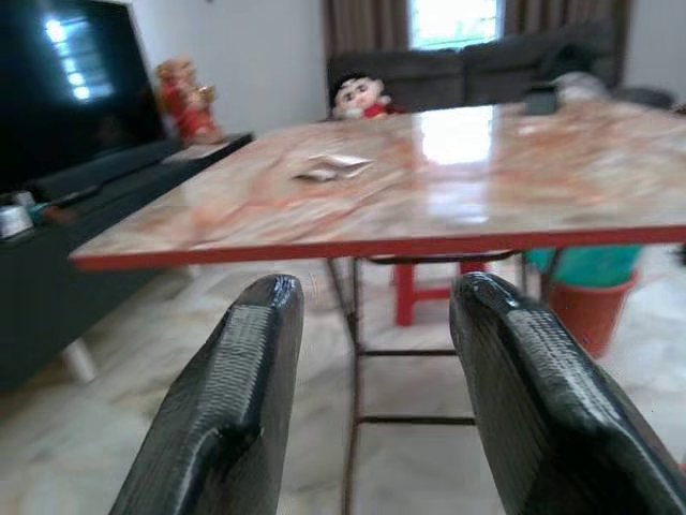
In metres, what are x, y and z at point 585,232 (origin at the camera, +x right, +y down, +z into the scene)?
(0.210, -0.019, 0.384)

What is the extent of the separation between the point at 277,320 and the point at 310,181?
1.923ft

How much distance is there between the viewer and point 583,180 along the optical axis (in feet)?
1.64

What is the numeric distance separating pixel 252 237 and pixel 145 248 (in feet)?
0.40

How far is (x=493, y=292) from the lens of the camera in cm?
8.4

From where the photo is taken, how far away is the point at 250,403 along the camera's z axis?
0.186ft

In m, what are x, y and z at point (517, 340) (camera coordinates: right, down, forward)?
(0.026, 0.013, 0.068)

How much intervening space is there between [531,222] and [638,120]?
532mm

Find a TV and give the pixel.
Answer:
[64, 90]

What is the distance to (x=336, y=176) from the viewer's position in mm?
633

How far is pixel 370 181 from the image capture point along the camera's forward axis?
605 mm

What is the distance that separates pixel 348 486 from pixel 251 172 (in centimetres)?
64.6

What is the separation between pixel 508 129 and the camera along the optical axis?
82.1 cm

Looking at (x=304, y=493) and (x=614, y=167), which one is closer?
(x=614, y=167)

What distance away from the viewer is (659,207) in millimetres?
408

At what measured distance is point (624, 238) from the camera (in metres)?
0.38

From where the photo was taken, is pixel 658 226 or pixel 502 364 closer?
pixel 502 364

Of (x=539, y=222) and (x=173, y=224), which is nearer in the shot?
(x=539, y=222)
